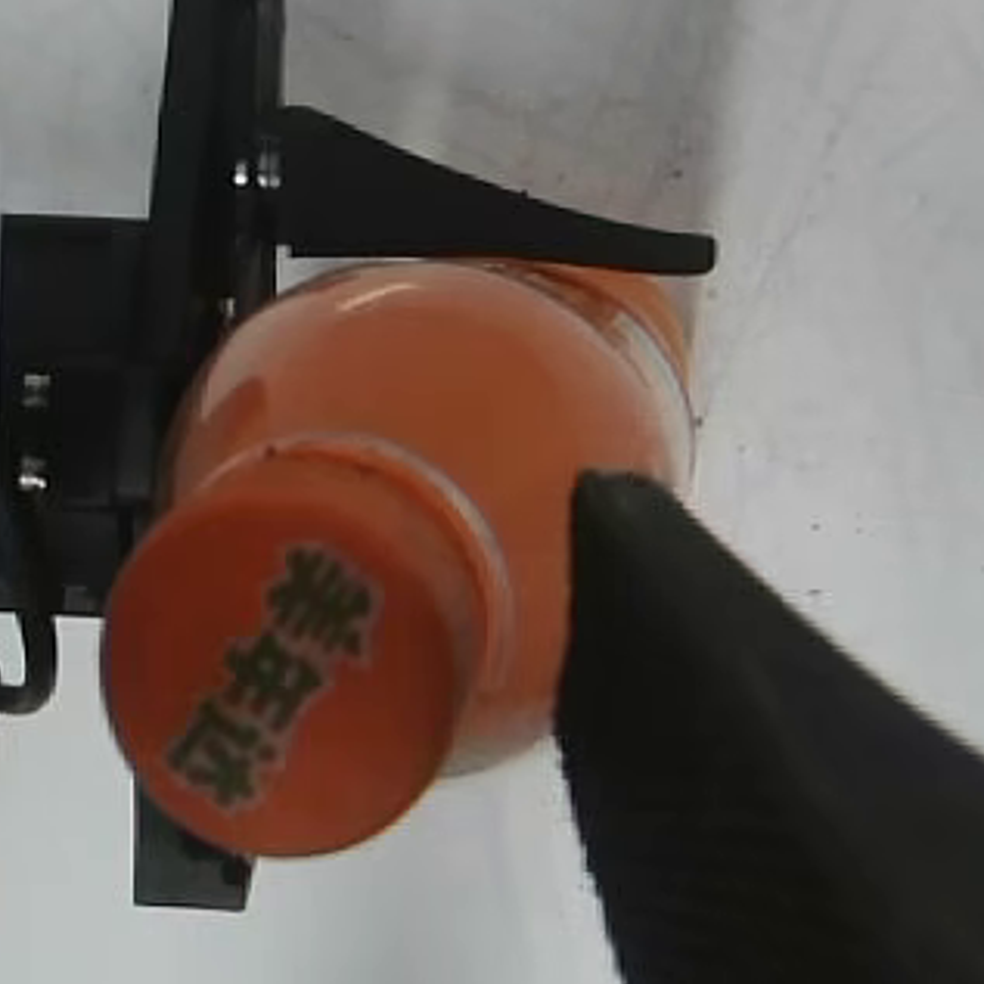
For my lab report, what is the width of the orange cap at column 290, row 650? Reply in plain English.
It's about 0.028 metres across.
What is the distance between the camera and the orange cap at column 290, row 650? Reply in plain English.
0.113 metres or so.
